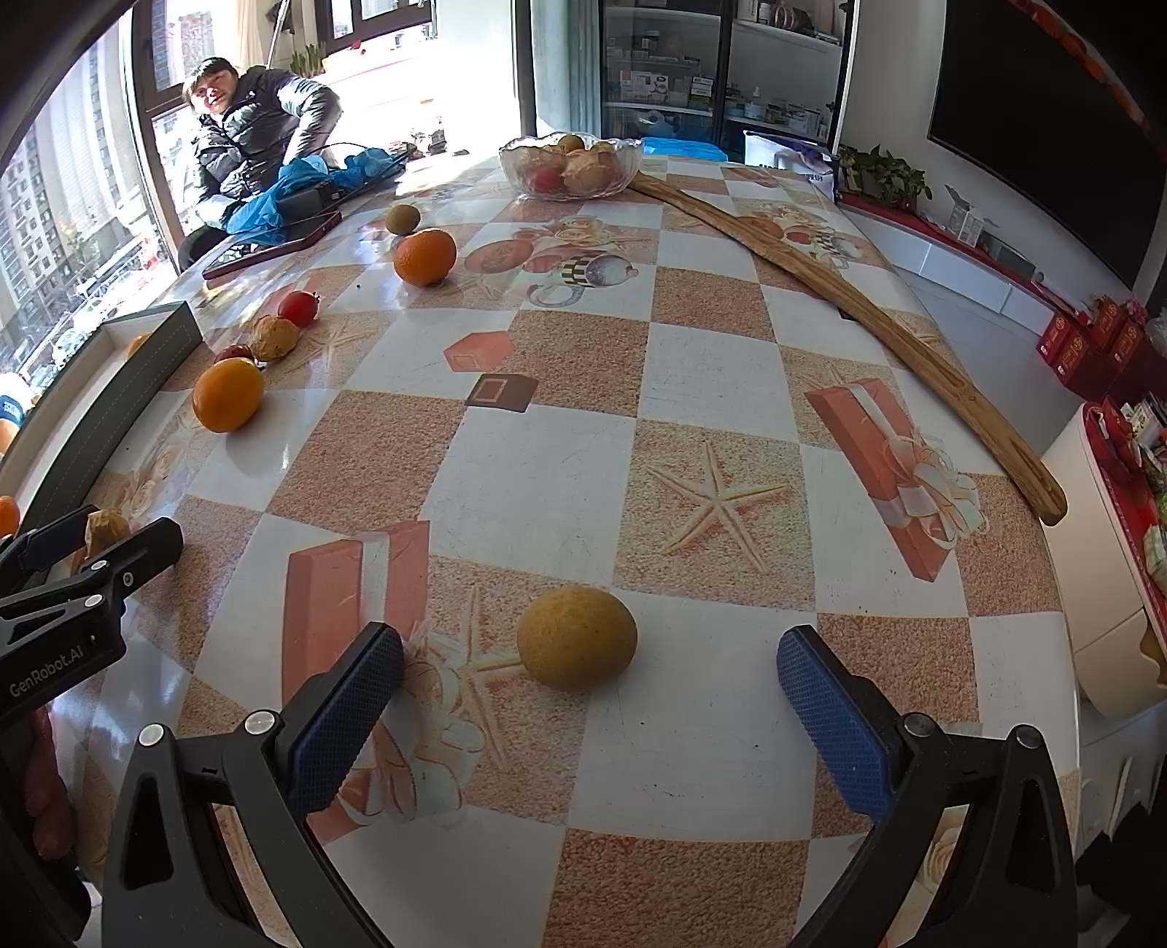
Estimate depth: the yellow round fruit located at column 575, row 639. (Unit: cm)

9.5 centimeters, roughly.

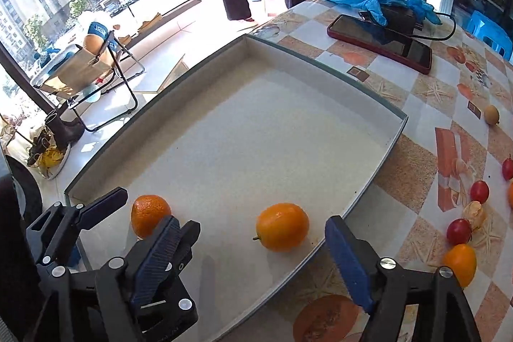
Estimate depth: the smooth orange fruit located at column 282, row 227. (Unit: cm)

13.3 centimeters, roughly.

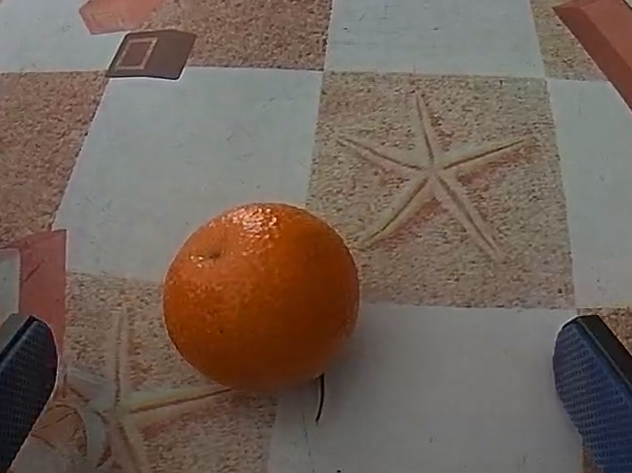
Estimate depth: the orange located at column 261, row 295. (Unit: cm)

9.5 centimeters, roughly.

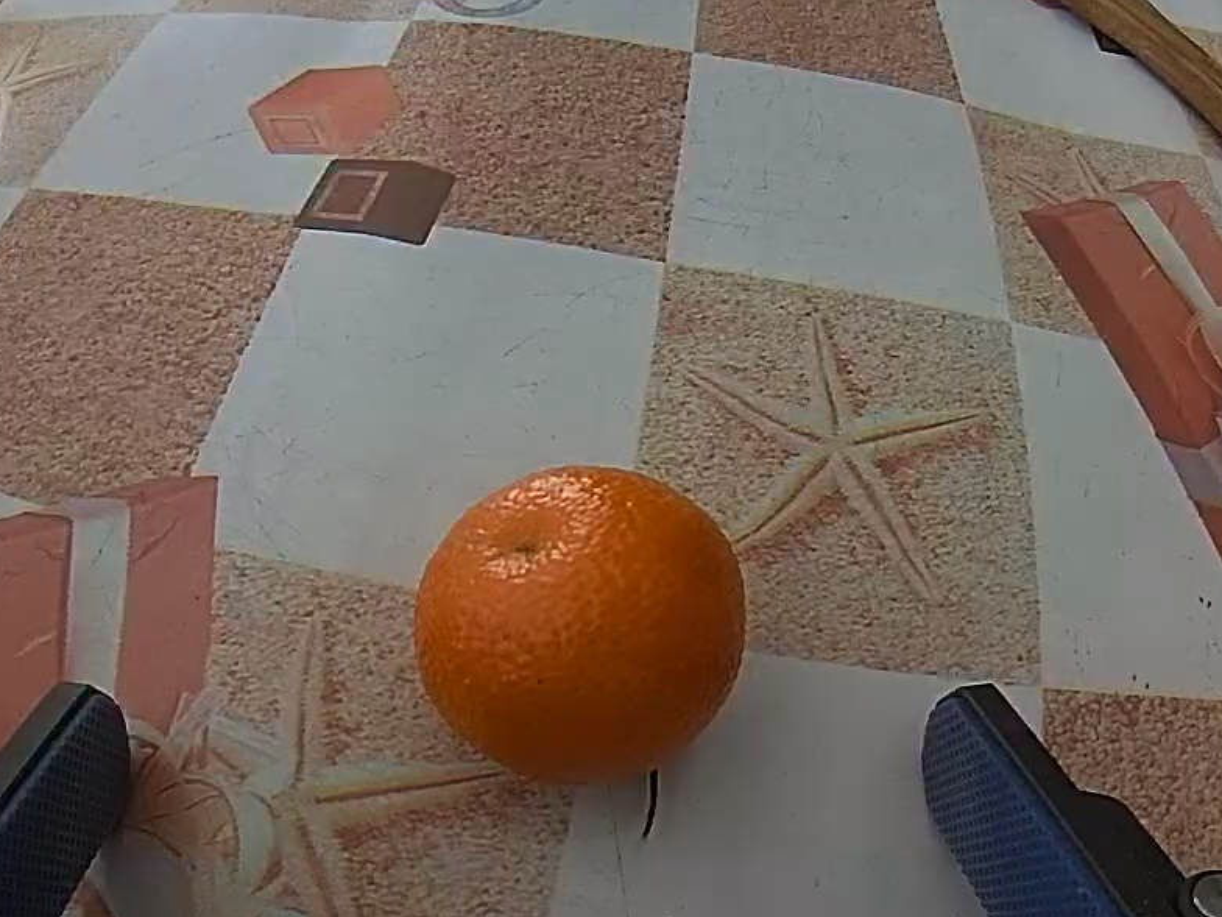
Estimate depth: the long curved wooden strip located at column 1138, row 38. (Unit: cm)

19.4 centimeters, roughly.

